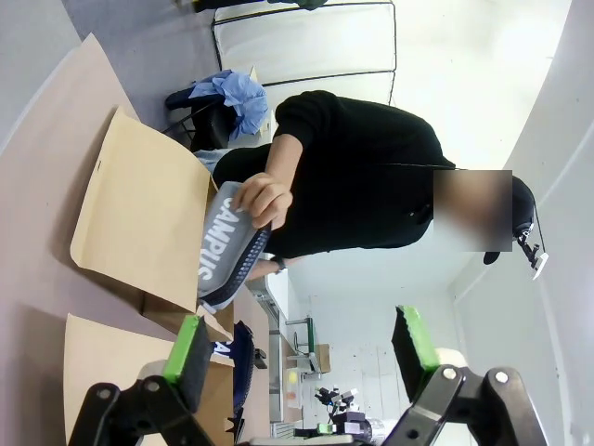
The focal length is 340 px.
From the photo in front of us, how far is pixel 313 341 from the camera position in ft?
7.19

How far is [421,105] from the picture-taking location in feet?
9.25

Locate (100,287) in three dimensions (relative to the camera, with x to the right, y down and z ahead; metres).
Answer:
(-0.232, 0.070, 0.347)

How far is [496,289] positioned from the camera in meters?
3.14

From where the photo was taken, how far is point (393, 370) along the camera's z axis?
3318 millimetres

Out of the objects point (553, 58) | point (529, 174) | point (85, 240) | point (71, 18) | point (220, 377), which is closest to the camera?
point (85, 240)

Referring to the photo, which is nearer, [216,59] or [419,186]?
[419,186]

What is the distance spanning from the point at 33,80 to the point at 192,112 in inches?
51.25

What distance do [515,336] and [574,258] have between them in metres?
1.03

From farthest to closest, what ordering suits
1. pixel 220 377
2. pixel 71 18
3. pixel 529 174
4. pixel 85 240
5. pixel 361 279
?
1. pixel 361 279
2. pixel 529 174
3. pixel 71 18
4. pixel 220 377
5. pixel 85 240

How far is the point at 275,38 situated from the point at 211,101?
1049 mm

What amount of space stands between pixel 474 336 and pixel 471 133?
7.505ft

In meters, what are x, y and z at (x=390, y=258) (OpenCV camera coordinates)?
(1.007, 0.330, 3.525)

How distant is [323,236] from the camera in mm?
860

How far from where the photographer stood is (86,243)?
327 millimetres

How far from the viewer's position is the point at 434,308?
12.682ft

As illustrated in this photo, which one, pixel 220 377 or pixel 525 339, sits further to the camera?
pixel 525 339

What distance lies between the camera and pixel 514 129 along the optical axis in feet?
9.21

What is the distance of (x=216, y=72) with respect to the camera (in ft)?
9.63

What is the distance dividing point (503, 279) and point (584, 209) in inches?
51.28

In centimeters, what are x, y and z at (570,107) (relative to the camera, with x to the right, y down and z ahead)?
(228.7, -100.9, 200.6)

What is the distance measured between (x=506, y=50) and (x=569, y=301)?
2151mm
